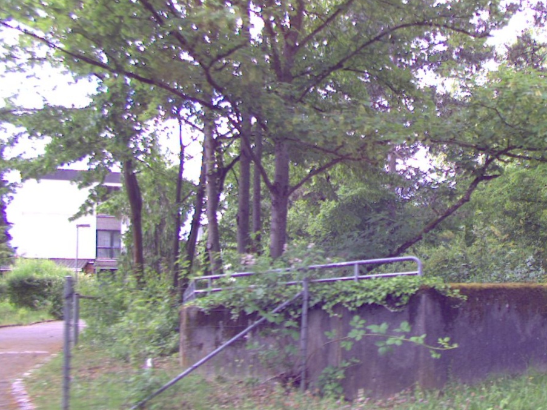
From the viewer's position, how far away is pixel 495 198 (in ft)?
64.0

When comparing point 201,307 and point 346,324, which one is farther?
point 201,307

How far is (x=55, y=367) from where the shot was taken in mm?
7427

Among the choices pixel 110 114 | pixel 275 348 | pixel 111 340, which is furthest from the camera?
pixel 110 114

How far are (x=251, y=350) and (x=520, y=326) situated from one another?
302cm

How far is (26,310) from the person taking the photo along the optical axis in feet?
71.9

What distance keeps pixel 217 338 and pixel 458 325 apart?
9.07 feet

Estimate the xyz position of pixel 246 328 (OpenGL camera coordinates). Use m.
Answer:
(-0.28, -1.34, -6.75)

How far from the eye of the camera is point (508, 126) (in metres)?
6.94

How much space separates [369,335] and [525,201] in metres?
16.0

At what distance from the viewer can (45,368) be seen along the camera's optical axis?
7.41 m

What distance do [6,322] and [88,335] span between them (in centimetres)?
729

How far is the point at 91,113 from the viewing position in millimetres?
11028

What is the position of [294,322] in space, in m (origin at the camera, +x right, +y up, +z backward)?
(0.23, -1.22, -6.43)

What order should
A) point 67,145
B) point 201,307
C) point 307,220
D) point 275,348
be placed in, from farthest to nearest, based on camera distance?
point 307,220
point 67,145
point 201,307
point 275,348

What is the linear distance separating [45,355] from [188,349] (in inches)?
105

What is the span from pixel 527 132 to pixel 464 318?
2318 millimetres

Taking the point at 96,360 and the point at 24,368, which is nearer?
the point at 24,368

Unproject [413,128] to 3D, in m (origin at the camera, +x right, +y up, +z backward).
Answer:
(1.93, 1.01, -8.17)

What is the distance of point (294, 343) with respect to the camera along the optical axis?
595 centimetres

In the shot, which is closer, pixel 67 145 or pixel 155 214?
pixel 67 145

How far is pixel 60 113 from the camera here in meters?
13.7

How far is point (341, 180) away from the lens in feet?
73.0
